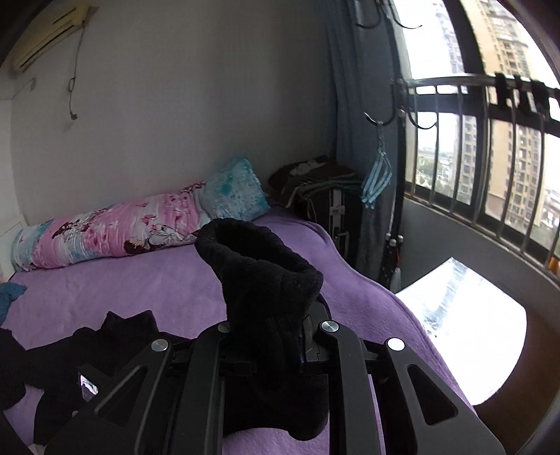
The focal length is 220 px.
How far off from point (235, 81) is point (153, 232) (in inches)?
39.04

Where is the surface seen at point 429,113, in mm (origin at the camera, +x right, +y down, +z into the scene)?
(742, -598, 737)

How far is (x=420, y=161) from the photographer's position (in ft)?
2.839

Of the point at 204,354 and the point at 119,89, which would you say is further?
the point at 119,89

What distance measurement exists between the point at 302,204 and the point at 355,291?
0.535m

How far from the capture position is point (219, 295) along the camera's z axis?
660mm

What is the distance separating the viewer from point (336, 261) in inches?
28.16

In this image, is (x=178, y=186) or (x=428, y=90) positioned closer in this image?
(x=428, y=90)

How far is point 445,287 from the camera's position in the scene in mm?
484

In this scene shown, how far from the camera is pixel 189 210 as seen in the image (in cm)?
101.7

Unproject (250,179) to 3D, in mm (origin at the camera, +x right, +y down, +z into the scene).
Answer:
(-117, -269, 989)

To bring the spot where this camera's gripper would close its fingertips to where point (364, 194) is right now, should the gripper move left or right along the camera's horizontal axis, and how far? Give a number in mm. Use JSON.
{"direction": "right", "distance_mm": 232}

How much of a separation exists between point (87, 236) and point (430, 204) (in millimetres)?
1721

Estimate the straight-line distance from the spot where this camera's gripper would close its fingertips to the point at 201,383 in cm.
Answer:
8.1

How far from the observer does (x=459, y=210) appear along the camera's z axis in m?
0.699

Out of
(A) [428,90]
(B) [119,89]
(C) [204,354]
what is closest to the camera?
(C) [204,354]

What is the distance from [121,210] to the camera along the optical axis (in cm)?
97.5

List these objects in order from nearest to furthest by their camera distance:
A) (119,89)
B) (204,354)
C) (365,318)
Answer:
1. (204,354)
2. (365,318)
3. (119,89)

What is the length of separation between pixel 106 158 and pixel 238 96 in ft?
3.072

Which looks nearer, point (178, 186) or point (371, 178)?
point (371, 178)

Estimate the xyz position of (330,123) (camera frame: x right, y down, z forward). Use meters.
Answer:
(0.344, -0.719, 1.221)

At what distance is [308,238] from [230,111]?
0.913 meters

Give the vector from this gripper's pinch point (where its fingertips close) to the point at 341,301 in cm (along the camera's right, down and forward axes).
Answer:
(16.8, 12.7, 39.9)

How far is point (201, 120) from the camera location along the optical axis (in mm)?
1130

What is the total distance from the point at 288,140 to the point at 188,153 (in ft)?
2.080

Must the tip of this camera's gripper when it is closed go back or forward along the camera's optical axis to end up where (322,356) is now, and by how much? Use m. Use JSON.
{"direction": "back", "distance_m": 0.059}

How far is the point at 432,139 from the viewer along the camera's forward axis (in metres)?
0.752
